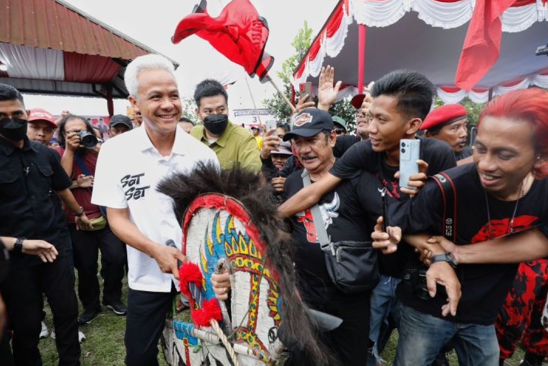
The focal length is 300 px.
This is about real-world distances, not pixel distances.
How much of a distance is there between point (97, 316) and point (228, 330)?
10.1 feet

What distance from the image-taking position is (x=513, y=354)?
9.38ft

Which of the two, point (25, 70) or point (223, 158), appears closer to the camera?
point (223, 158)

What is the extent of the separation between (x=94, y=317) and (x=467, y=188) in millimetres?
4055

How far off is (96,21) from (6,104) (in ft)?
15.5

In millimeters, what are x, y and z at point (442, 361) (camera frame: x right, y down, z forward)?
(1434, 1519, 2583)

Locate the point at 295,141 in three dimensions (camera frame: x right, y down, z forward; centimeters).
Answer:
(14, -28, 205)

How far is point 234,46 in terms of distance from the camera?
329 centimetres

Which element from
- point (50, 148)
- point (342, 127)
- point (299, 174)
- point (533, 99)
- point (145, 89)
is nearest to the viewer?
point (533, 99)

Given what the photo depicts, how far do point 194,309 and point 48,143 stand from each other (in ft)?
11.2

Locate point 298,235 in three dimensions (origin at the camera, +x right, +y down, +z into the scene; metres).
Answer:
(0.15, 0.34, 1.96)

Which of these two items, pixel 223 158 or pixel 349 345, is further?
pixel 223 158

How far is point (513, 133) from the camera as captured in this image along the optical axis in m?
1.18

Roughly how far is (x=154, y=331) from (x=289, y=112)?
1422 cm

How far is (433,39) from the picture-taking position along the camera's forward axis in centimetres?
871

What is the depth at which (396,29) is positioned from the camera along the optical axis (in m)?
8.01

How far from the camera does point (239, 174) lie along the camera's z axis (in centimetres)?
144

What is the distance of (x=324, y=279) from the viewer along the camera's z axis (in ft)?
6.19

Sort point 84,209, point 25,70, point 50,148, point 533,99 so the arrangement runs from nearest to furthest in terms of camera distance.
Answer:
point 533,99
point 50,148
point 84,209
point 25,70

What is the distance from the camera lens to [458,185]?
4.68 ft

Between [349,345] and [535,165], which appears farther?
[349,345]

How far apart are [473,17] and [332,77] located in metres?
2.12

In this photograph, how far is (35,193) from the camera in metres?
2.30
